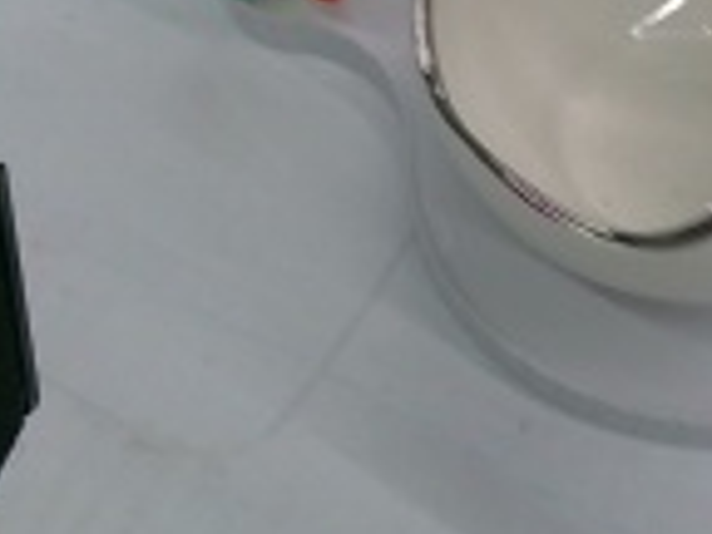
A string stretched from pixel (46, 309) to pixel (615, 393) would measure 6.4 inches.
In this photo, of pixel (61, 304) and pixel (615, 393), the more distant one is pixel (61, 304).
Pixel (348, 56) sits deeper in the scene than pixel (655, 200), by 2.1 inches.
